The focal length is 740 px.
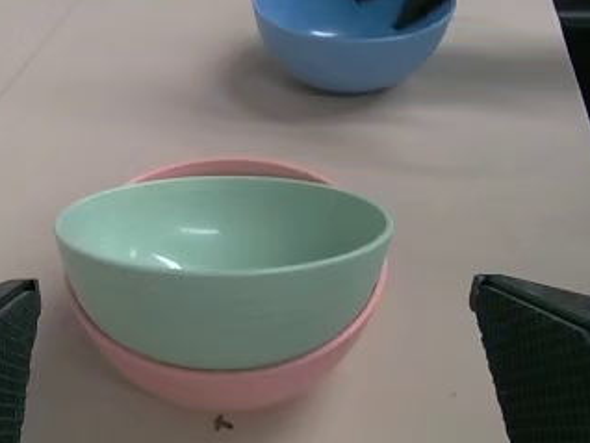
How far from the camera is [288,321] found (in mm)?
247

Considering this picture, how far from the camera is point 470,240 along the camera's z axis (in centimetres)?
39.5

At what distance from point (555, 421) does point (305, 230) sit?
24.9 centimetres

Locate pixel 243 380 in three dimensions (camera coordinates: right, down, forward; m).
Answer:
(-0.018, 0.056, 0.257)

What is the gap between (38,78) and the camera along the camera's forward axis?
52.0 centimetres

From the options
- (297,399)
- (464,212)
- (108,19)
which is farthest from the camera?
(108,19)

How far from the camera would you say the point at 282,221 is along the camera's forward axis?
1.108 feet

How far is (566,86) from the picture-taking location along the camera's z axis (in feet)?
1.672

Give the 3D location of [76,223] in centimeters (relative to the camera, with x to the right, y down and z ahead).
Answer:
(-9.1, 0.1, 30.0)

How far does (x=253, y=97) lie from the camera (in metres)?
0.499

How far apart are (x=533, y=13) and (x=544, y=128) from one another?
16.0cm

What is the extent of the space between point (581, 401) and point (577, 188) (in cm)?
37.2

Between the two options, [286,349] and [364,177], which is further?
[364,177]

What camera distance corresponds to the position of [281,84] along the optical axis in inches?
20.16

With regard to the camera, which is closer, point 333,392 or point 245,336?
point 245,336

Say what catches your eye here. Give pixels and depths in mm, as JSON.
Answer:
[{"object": "pink bowl", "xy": [227, 390], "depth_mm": 260}]

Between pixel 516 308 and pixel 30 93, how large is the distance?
0.471 meters

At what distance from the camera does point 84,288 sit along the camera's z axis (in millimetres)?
258
